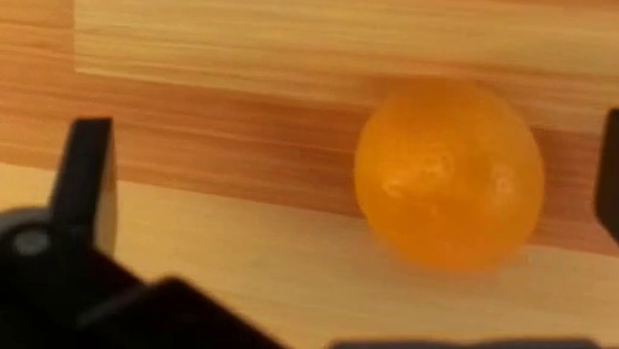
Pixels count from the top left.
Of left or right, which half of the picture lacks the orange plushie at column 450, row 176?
Left
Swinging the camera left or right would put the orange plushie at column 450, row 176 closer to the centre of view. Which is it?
Right
